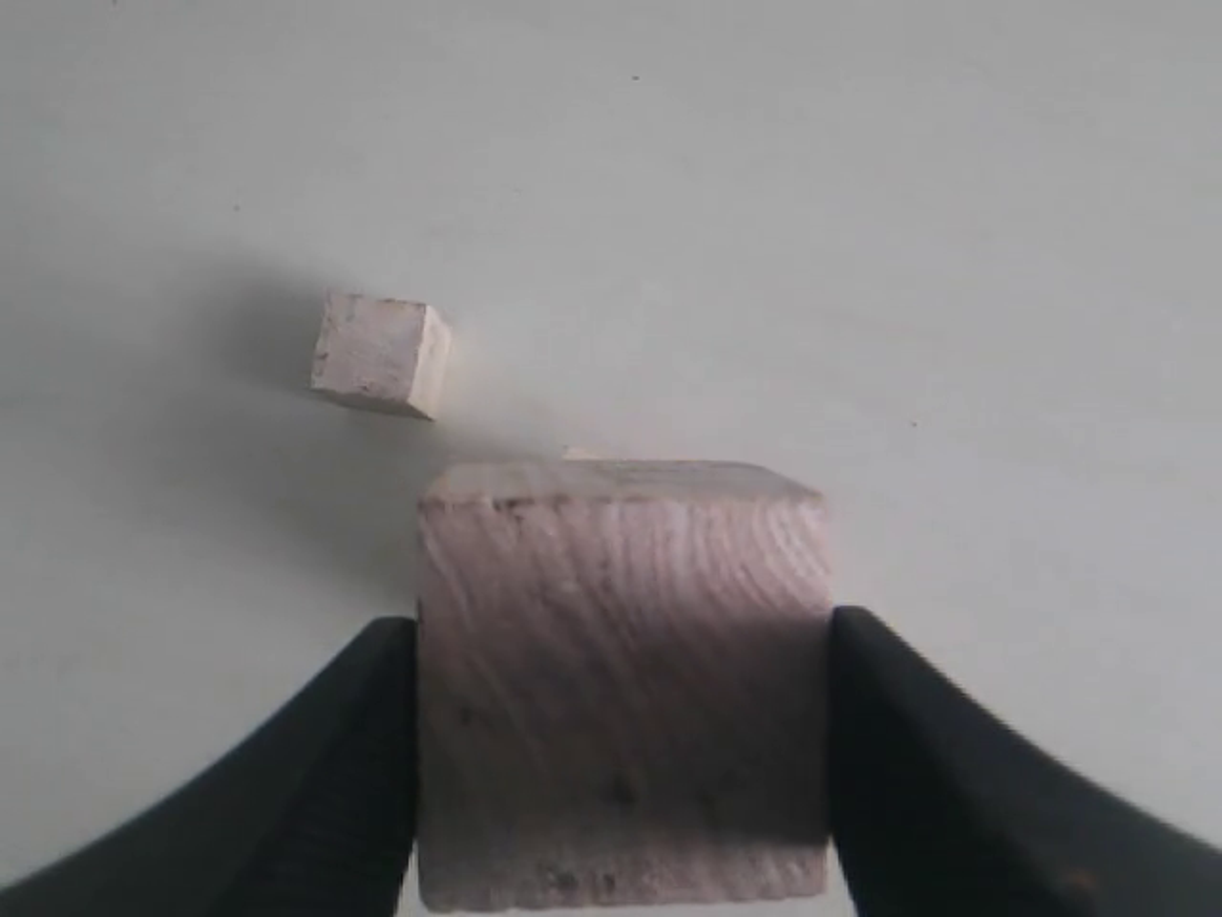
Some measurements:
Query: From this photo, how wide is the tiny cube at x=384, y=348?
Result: That'd be about 2.0 inches.
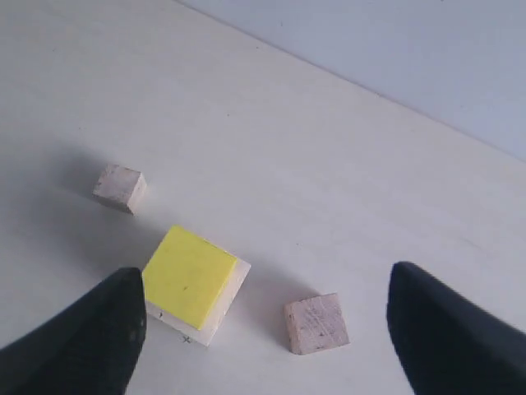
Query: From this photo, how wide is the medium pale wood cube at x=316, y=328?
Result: That'd be about 2.2 inches.
